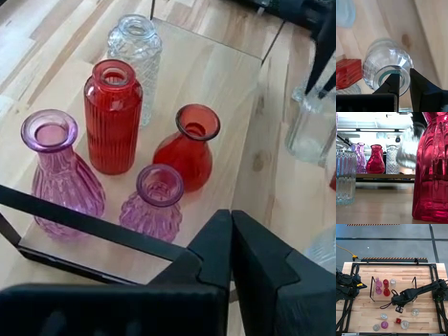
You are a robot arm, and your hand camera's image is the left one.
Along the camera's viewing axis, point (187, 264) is 6.6 centimetres out.
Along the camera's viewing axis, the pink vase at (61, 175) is 25.0 centimetres out.
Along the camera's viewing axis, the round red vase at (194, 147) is 30.4 centimetres out.
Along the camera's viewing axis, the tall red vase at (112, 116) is 27.8 centimetres out.
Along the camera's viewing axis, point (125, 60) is 30.6 centimetres out.
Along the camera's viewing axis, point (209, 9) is 63.5 centimetres out.
